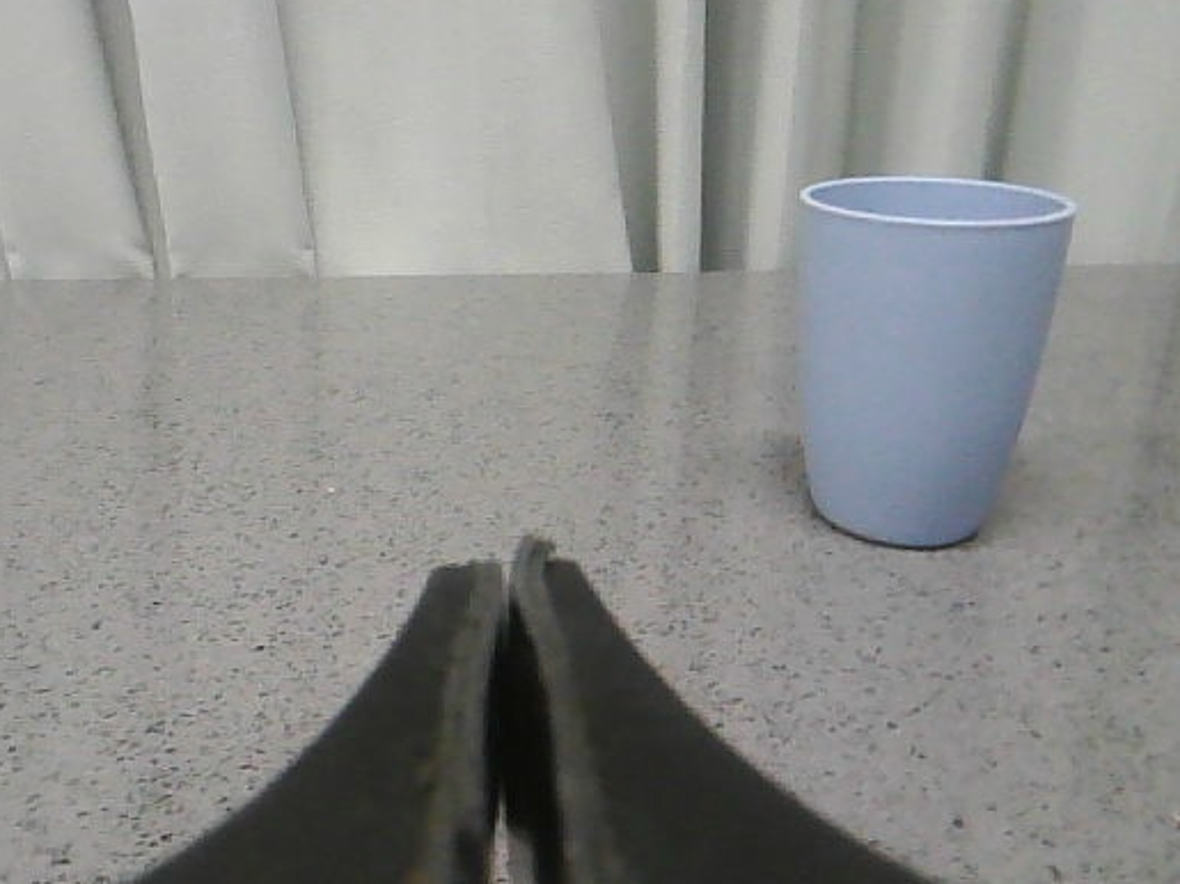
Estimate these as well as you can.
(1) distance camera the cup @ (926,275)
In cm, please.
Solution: 31 centimeters
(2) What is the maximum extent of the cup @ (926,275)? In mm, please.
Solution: 121 millimeters
